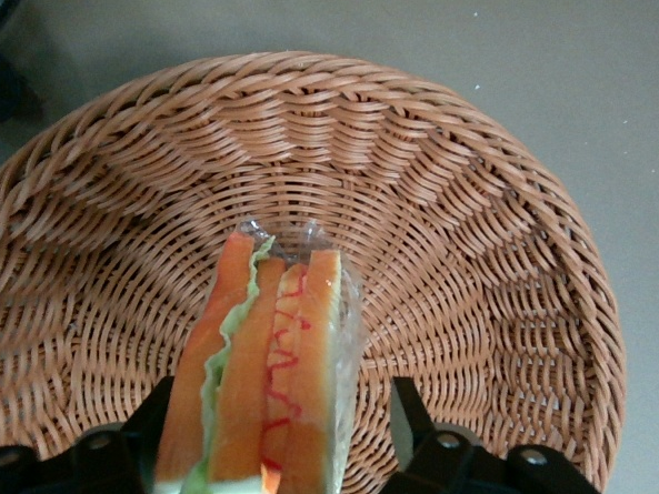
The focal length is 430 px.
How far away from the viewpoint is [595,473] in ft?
0.63

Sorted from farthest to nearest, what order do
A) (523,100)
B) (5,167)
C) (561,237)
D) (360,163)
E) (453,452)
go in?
(523,100)
(360,163)
(561,237)
(5,167)
(453,452)

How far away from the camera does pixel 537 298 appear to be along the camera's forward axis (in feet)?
0.66

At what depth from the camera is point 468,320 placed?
0.22 metres

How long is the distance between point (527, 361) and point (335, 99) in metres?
0.16

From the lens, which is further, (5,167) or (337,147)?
(337,147)

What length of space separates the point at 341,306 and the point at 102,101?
11.6 cm

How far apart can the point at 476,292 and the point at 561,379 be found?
55 millimetres

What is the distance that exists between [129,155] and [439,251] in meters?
0.15

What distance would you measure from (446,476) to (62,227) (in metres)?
0.17

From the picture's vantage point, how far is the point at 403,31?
0.720ft

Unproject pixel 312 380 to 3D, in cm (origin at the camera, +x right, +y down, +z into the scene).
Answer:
(-0.5, 3.8, 12.3)

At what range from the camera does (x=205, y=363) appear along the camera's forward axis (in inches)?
4.86

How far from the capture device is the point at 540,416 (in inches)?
8.26

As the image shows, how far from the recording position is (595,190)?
0.24m

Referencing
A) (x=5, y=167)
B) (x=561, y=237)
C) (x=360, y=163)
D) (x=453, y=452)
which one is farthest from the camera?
(x=360, y=163)

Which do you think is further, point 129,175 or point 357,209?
point 357,209

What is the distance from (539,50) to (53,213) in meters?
0.25

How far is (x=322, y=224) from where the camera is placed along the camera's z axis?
21.0 centimetres

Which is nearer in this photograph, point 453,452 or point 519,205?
point 453,452

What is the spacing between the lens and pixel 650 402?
262mm

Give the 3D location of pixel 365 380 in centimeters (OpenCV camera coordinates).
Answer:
(1.8, 6.8, 21.7)

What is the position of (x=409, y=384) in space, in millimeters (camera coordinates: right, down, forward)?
(27, 46, 143)
